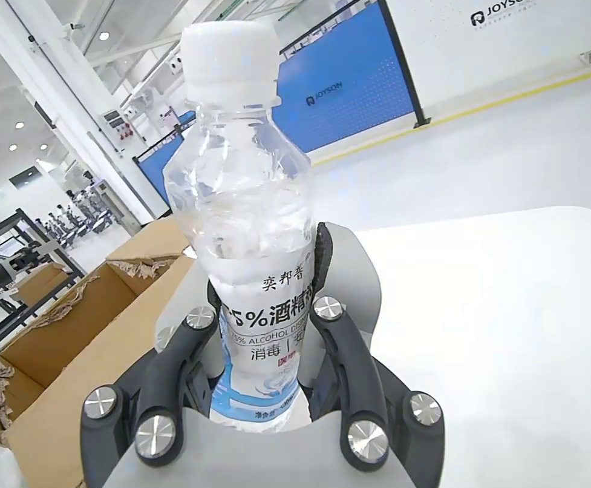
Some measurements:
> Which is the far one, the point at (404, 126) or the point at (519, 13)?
point at (404, 126)
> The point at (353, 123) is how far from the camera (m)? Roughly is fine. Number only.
2.9
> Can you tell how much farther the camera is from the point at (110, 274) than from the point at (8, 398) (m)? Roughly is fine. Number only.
0.2
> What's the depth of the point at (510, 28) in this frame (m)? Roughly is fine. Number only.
2.0
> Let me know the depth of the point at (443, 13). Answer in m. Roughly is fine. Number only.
2.1
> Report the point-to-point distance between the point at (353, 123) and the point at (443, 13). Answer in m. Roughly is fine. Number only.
1.1
